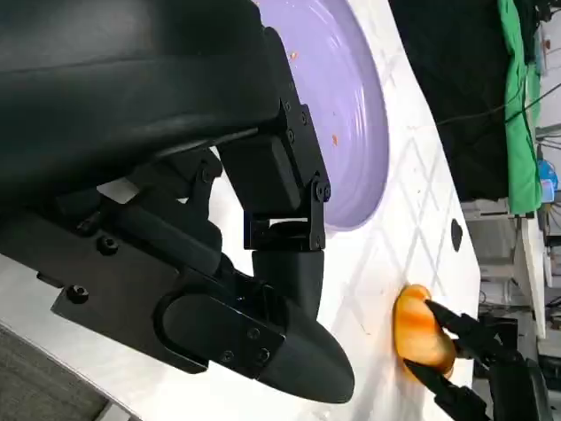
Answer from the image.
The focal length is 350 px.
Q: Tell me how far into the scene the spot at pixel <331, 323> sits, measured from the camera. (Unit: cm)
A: About 28.7 cm
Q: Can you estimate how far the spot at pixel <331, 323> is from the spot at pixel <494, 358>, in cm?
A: About 16.5 cm
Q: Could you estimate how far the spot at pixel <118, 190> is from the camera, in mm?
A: About 161 mm
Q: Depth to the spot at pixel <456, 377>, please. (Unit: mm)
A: About 547 mm
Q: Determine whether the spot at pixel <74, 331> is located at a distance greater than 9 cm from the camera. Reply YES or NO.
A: YES
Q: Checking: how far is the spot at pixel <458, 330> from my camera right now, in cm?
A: About 34.2 cm
